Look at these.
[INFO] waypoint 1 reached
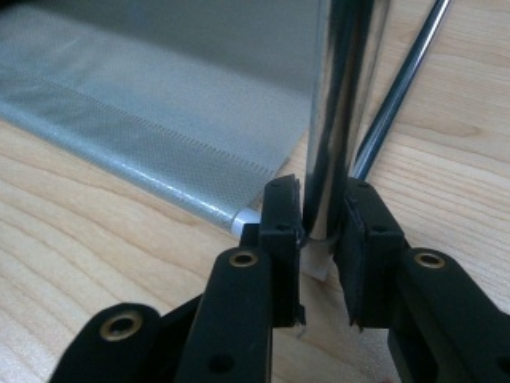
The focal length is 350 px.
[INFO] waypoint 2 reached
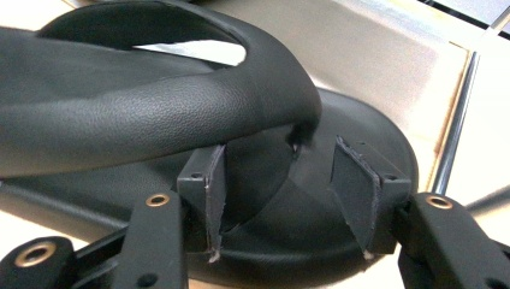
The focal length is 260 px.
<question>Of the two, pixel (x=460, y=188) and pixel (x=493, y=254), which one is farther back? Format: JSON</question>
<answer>{"value": "pixel (x=460, y=188)"}</answer>
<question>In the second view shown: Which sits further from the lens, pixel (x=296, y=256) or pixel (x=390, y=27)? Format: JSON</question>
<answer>{"value": "pixel (x=390, y=27)"}</answer>
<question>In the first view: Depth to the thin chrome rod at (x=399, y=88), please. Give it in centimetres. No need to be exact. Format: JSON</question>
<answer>{"value_cm": 16}</answer>
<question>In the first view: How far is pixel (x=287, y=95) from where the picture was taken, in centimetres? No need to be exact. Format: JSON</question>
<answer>{"value_cm": 16}</answer>
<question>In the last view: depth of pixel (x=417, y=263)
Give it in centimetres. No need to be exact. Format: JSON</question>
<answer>{"value_cm": 6}</answer>
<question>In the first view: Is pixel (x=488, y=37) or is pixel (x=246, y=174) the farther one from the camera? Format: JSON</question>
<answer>{"value": "pixel (x=488, y=37)"}</answer>
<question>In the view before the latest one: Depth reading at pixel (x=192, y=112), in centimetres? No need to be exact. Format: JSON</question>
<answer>{"value_cm": 16}</answer>
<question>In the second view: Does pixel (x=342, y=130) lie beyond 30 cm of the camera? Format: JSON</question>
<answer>{"value": false}</answer>
